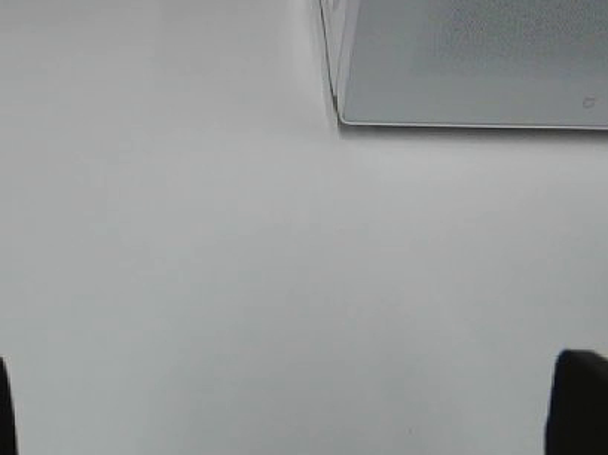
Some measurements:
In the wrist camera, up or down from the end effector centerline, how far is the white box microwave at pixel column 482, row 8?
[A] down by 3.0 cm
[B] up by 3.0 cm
[B]
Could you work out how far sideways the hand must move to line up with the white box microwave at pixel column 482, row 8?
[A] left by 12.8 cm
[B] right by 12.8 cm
[B]
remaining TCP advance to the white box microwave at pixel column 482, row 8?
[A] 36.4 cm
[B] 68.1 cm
[A]
